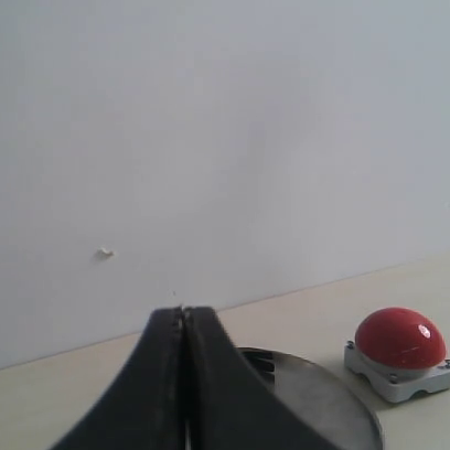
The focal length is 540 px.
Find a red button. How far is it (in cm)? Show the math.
Location: (398, 338)
Endpoints: (400, 308), (400, 367)
Apparent size = 367 - 308 = 59 px
True size ≈ 6.5 cm
Distance = focal length × true size / apparent size = 540 × 6.5 / 59 = 59.5 cm
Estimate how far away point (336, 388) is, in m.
0.570
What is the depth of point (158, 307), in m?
0.727
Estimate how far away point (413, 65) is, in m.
0.744
